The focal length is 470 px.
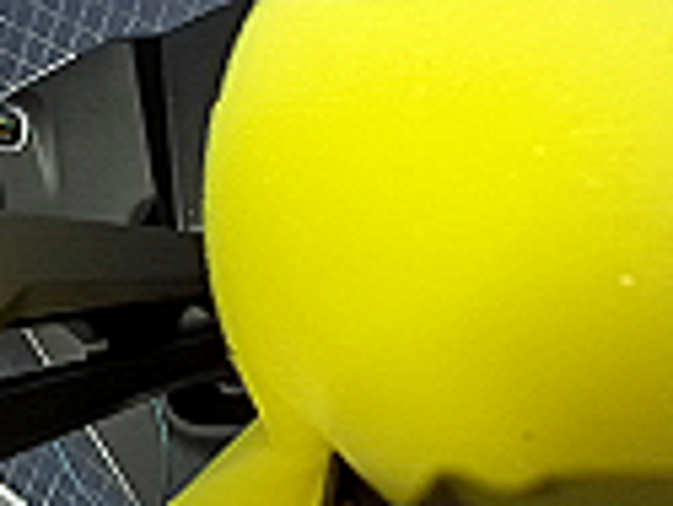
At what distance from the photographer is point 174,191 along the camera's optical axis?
48.0 cm

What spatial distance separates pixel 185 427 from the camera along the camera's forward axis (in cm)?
40.9

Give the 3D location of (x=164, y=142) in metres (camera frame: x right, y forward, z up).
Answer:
(-0.181, 0.483, 0.116)

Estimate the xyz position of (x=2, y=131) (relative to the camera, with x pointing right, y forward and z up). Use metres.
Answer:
(-0.370, 0.492, 0.135)

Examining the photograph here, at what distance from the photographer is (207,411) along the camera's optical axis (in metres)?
0.43

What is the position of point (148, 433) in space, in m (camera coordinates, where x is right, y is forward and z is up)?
(-0.189, 0.455, -0.181)

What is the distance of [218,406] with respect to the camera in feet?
1.42

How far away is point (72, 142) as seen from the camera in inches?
19.19

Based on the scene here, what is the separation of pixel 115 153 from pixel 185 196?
8.6 centimetres

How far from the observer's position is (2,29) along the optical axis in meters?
0.84

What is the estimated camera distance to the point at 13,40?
832 millimetres

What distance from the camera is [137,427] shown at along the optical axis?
459 mm

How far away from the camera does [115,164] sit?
0.47 m
